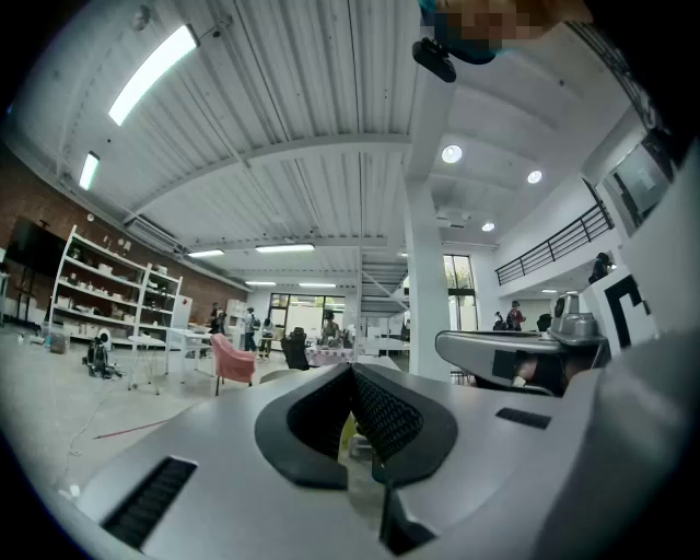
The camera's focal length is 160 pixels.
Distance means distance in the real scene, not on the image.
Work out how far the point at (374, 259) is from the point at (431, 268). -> Roughly 0.64 m in a straight line.
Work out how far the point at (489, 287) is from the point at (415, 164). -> Roughly 7.04 m in a straight line.
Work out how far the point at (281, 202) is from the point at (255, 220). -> Roughly 0.82 m in a straight line.
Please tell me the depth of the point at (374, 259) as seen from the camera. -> Somewhere near 1.69 m.
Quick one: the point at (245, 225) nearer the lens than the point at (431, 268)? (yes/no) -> No.
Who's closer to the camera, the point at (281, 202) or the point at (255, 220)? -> I'd say the point at (281, 202).
